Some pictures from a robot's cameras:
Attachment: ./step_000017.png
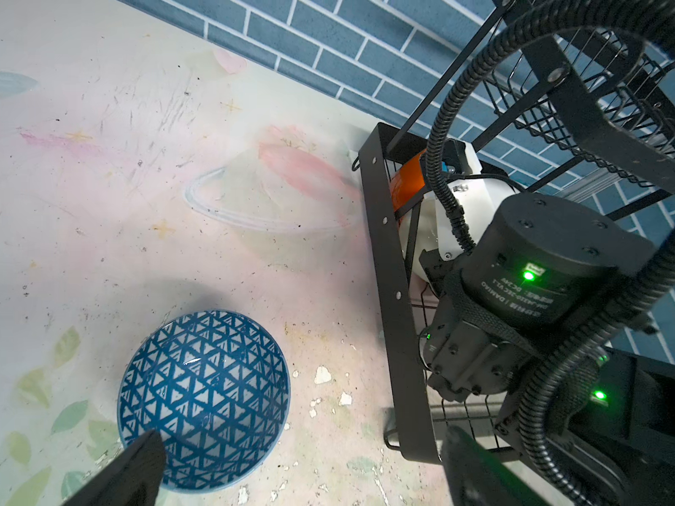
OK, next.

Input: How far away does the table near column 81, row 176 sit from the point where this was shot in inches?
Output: 10.7
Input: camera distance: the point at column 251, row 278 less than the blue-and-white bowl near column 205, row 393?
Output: no
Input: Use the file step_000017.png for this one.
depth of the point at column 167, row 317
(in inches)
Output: 10.1
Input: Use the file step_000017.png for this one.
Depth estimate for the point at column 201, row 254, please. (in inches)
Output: 11.7
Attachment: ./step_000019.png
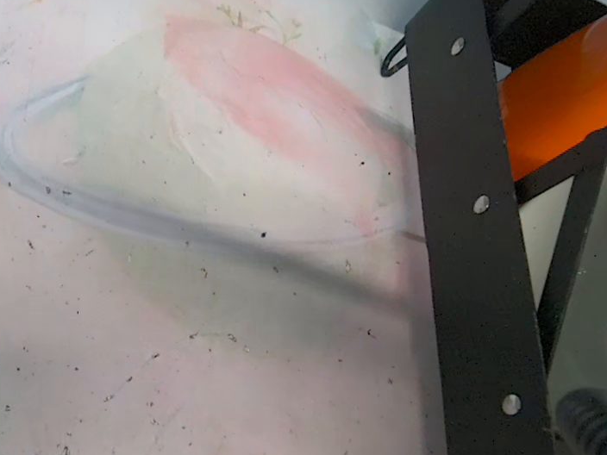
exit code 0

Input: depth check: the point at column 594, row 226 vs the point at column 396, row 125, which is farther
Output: point at column 396, row 125
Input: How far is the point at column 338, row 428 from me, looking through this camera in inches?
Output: 11.6
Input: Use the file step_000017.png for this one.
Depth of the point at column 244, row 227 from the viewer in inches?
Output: 13.3
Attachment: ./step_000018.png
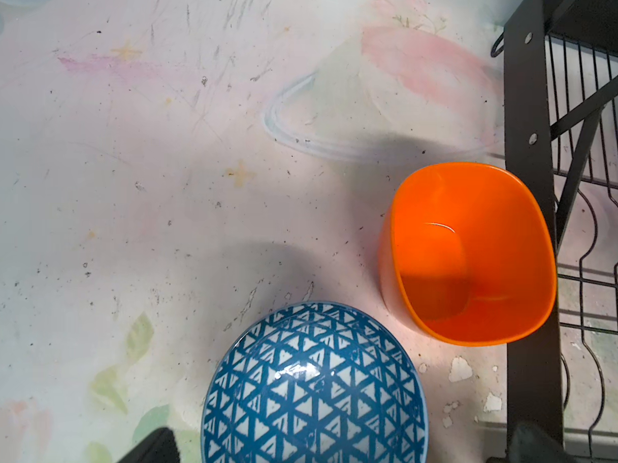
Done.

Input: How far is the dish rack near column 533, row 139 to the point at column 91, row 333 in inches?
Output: 13.8
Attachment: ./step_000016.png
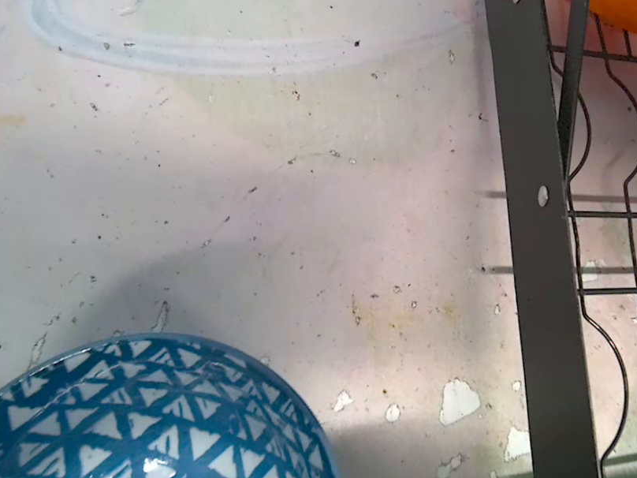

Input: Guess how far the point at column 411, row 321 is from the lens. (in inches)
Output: 9.8
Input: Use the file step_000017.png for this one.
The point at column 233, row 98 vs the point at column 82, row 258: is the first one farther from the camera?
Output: yes
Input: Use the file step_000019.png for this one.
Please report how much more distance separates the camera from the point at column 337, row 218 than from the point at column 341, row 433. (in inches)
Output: 2.5
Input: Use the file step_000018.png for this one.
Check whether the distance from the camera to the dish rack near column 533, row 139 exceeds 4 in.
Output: yes
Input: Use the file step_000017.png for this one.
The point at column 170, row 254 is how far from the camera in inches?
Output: 11.1
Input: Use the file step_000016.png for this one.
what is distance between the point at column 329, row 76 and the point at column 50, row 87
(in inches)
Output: 4.7
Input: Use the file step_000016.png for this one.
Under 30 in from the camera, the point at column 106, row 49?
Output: yes
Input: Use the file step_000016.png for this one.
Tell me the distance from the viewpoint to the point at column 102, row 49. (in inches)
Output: 10.7
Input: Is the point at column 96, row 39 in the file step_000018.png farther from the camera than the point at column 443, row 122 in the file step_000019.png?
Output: no
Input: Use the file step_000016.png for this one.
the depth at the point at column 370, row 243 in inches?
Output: 10.1
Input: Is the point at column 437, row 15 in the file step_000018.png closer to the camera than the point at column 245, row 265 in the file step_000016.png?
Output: no
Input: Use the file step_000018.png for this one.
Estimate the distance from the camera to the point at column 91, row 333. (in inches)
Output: 9.7
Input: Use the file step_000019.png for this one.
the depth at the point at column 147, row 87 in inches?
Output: 12.7
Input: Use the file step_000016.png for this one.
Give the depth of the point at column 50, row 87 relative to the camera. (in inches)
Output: 10.4
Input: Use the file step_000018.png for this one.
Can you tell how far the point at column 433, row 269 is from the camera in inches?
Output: 11.1
